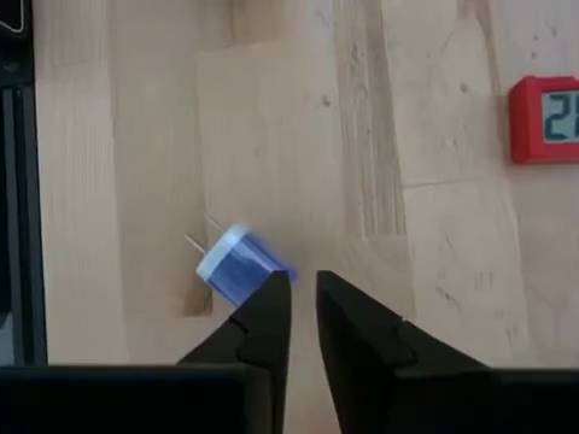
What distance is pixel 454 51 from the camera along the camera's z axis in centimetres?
18.3

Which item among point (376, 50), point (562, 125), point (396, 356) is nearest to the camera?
point (396, 356)

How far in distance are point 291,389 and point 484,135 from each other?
0.144 m

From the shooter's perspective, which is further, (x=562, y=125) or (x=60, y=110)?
(x=60, y=110)

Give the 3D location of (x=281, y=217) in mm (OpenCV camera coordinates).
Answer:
(-4, 0, 185)

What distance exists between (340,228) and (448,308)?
0.191 ft

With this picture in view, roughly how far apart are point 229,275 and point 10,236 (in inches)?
5.13

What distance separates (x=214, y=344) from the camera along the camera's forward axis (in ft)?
0.211

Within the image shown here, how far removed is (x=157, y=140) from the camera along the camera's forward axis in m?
0.193

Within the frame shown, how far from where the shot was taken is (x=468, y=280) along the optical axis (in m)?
0.177

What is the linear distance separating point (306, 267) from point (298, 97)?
0.081 m

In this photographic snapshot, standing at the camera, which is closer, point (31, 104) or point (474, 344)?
point (474, 344)

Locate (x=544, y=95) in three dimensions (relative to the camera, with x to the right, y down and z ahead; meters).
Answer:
(0.104, -0.049, 0.166)

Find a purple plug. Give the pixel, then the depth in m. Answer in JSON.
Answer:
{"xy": [237, 265], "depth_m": 0.161}

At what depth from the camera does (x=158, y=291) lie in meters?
0.189

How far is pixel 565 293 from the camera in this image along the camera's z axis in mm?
173

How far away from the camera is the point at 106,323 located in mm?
190

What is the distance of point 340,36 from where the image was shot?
188mm
